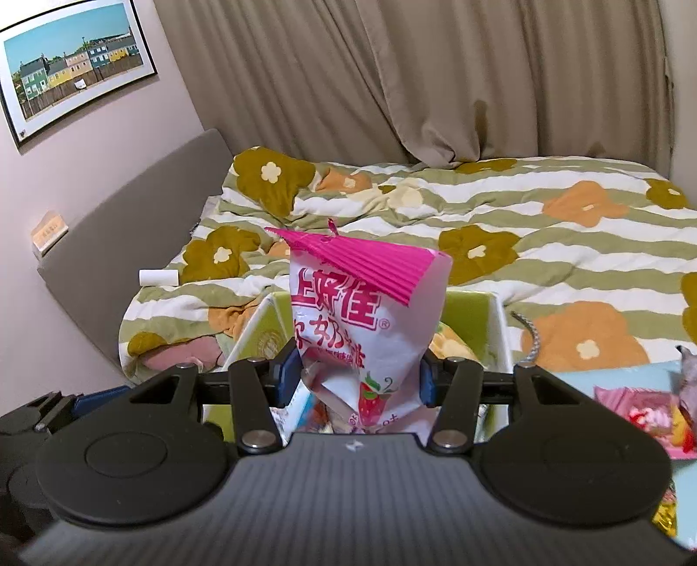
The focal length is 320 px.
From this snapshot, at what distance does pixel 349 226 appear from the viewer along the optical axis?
102.4 cm

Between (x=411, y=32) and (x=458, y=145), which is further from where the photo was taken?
(x=458, y=145)

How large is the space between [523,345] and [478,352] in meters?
0.29

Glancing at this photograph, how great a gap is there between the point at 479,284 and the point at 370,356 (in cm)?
62.6

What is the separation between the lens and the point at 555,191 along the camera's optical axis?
838 mm

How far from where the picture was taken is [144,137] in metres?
1.09

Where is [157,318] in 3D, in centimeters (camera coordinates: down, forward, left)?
(12.5, 73.1, 51.0)

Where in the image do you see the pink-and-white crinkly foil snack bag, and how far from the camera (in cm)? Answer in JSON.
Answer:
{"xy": [370, 314], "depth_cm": 10.3}

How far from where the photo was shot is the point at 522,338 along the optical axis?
553mm

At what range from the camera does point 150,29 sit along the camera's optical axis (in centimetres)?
97.8

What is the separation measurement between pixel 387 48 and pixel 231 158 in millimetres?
926

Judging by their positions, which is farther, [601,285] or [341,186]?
[341,186]

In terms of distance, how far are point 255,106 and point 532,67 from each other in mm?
1199

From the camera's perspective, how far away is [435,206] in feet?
3.21

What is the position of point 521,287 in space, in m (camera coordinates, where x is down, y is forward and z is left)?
(0.035, 0.628, -0.361)

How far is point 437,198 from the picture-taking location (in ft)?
3.27

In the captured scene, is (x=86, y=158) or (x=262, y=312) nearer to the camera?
(x=262, y=312)

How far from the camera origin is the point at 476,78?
0.95 m
